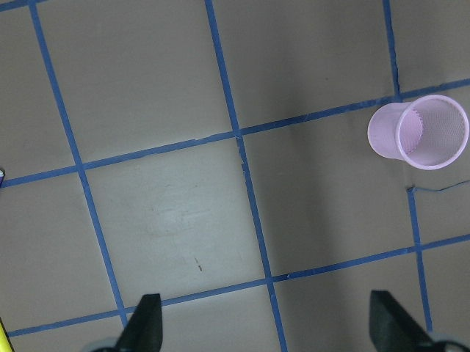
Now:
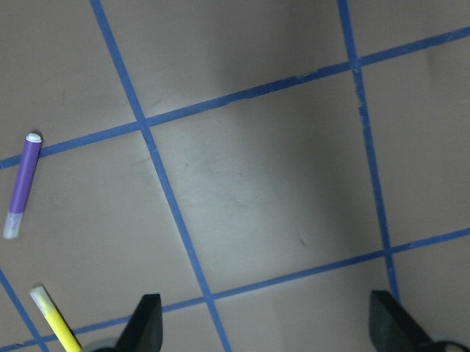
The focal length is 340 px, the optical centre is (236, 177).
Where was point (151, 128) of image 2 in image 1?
[86, 171]
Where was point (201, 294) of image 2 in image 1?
[116, 307]
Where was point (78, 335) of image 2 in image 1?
[12, 337]
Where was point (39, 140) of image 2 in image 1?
[1, 174]
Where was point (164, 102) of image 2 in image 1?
[96, 152]
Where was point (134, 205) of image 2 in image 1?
[68, 229]
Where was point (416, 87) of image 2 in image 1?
[283, 153]
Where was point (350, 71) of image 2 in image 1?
[234, 138]
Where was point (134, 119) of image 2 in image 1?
[74, 164]
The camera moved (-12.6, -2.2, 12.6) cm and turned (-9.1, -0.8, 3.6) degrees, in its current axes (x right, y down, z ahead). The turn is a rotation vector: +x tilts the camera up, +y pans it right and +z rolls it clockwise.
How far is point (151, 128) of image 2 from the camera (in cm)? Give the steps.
In image 1: (86, 171)
Lens distortion: small
With the camera's turn undone = (86, 171) rotated by (9.1, 0.8, -3.6) degrees = (88, 126)
Shift in x = 88 - 151 = -63 px
Pixels from centre = 88 - 236 = -148 px
Depth = (focal length * move right - pixels from centre * move ahead) / shift = (340 * (-12.6) - (-148) * 12.6) / (-63) = (-4284 - (-1864.8)) / (-63) = -2419.2 / (-63) = 38.4 cm
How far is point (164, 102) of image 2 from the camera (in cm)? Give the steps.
In image 1: (96, 152)
Lens distortion: small
With the camera's turn undone = (96, 152) rotated by (9.1, 0.8, -3.6) degrees = (95, 106)
Shift in x = 95 - 164 = -69 px
Pixels from centre = 95 - 236 = -141 px
Depth = (focal length * move right - pixels from centre * move ahead) / shift = (340 * (-12.6) - (-141) * 12.6) / (-69) = (-4284 - (-1776.6)) / (-69) = -2507.4 / (-69) = 36.3 cm
